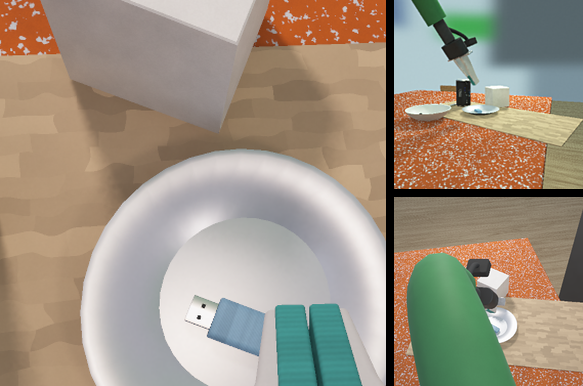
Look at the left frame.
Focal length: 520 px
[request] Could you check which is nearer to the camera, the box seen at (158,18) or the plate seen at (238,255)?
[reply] the box
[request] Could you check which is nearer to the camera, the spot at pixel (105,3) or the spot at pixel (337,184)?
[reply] the spot at pixel (105,3)
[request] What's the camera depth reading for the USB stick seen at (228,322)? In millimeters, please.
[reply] roughly 231 millimeters
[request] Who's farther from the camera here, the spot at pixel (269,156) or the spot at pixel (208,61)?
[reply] the spot at pixel (269,156)
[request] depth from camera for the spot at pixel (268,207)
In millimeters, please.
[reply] roughly 254 millimeters
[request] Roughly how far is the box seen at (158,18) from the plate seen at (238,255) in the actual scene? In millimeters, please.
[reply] roughly 115 millimeters
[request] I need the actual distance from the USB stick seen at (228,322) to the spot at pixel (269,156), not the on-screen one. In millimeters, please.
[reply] roughly 82 millimeters
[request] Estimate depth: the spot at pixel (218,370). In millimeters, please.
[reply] roughly 235 millimeters
